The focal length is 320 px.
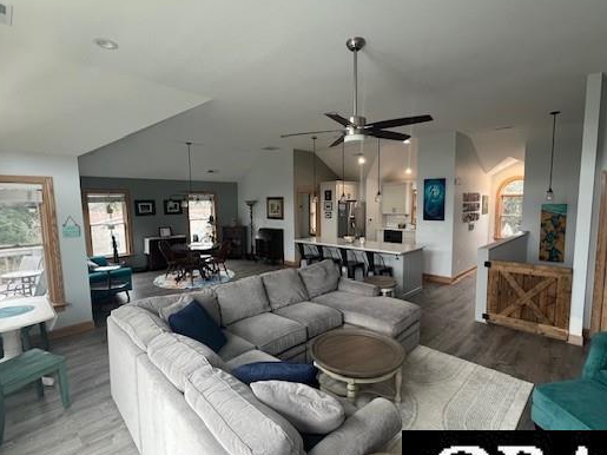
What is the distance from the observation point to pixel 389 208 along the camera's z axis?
9.41m

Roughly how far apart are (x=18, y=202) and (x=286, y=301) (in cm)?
348

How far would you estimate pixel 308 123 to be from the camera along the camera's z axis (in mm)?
5445

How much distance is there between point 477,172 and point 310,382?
711 centimetres

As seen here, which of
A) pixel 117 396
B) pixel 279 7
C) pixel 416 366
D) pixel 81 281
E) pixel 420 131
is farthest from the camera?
pixel 420 131

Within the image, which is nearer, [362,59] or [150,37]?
[150,37]

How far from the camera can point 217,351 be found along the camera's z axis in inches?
103

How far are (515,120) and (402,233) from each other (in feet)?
12.5

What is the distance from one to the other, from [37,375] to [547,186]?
8.27 meters

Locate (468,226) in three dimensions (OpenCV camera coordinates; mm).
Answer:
(3661, -10, 7062)

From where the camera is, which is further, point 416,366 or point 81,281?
point 81,281

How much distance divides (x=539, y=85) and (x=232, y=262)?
8.07m

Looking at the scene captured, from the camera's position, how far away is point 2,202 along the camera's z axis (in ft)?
12.7

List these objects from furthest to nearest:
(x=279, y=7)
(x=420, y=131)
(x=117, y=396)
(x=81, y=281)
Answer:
(x=420, y=131) > (x=81, y=281) > (x=117, y=396) > (x=279, y=7)

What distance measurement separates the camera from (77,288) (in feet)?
14.1

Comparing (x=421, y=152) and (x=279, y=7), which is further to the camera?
(x=421, y=152)

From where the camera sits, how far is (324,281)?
405cm

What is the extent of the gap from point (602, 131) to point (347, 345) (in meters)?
3.75

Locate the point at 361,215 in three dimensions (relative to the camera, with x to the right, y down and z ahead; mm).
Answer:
(1681, -352, 9264)

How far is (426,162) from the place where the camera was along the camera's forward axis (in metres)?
6.59

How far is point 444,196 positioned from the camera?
633cm

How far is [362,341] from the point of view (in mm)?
2849

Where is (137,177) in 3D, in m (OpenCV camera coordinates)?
(-4.26, -1.28, 8.35)
